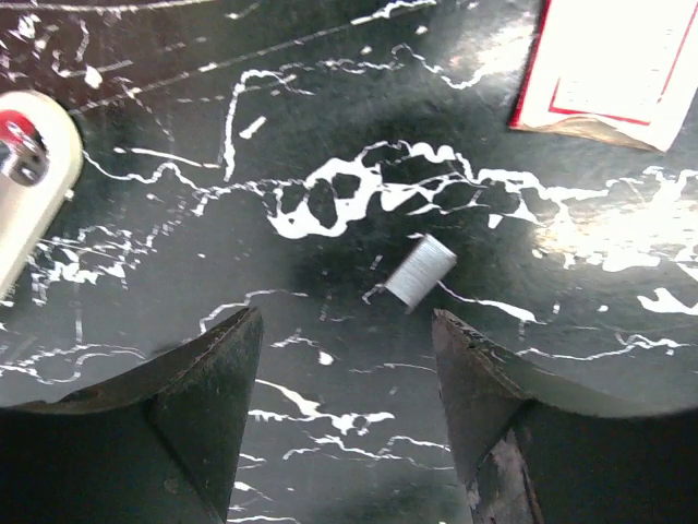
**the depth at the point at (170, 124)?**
Roughly 15 centimeters.

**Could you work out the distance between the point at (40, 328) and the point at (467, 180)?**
Best guess: 21 centimeters.

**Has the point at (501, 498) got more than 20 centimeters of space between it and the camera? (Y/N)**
N

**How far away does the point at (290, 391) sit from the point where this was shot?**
Approximately 18 centimeters.

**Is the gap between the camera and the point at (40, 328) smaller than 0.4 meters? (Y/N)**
Y

